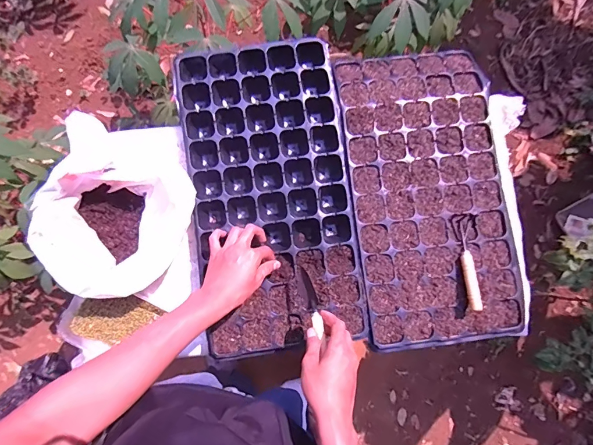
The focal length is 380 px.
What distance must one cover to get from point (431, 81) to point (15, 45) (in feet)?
5.36

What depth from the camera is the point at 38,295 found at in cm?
129.2

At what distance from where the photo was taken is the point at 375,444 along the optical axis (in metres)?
1.45

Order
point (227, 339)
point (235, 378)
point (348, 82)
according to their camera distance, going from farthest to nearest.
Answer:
point (235, 378) → point (348, 82) → point (227, 339)

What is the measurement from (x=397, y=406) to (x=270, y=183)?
113.8 cm

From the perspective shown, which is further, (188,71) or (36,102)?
(36,102)

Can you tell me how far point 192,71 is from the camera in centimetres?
68.3

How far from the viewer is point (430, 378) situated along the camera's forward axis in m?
1.45

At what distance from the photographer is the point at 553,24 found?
1.60 meters

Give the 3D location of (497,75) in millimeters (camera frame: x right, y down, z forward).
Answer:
(795, -583, 1560)

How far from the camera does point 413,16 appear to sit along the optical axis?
1.02m

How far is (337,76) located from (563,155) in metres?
1.25

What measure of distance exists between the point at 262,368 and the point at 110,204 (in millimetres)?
784

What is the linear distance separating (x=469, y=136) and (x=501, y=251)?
21.0cm

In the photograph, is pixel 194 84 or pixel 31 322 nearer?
pixel 194 84

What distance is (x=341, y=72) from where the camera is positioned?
708 millimetres

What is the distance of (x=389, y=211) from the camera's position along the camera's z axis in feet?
2.21

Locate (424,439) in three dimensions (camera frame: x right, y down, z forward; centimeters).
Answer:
(48.2, 82.1, 147.3)

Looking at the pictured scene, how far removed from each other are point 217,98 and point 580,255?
0.82 metres

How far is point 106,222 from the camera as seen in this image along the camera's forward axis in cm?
65.2

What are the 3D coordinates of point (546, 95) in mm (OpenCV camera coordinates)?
(980, -500, 1556)

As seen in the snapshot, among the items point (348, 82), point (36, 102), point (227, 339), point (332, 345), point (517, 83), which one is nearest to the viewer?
point (332, 345)

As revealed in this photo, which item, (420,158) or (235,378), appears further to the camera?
(235,378)
